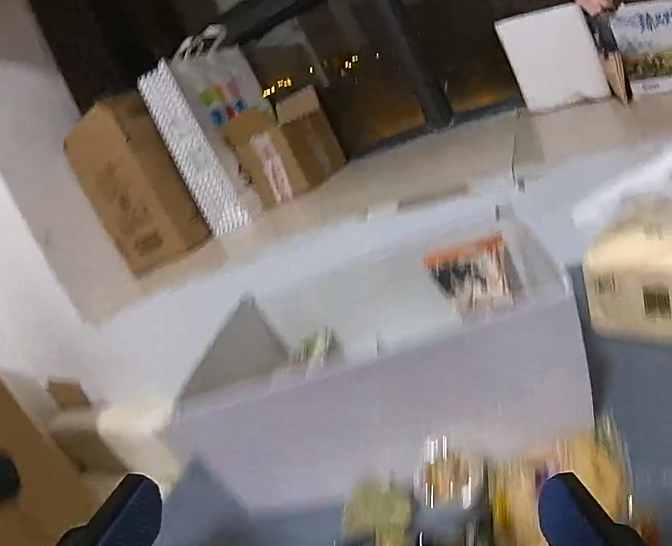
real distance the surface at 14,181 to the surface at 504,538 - 1.078 m
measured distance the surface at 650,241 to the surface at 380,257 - 0.254 m
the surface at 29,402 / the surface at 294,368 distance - 1.266 m
